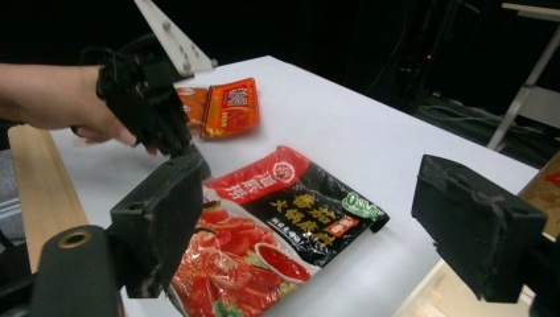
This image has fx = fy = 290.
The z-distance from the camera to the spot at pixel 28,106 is 267 millimeters.
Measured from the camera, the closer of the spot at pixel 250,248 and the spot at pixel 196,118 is the spot at pixel 250,248.
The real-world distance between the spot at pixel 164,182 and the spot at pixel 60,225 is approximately 312 millimeters.
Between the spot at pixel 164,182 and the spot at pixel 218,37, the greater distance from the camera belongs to the spot at pixel 218,37.
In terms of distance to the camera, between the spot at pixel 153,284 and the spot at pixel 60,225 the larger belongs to the spot at pixel 60,225.
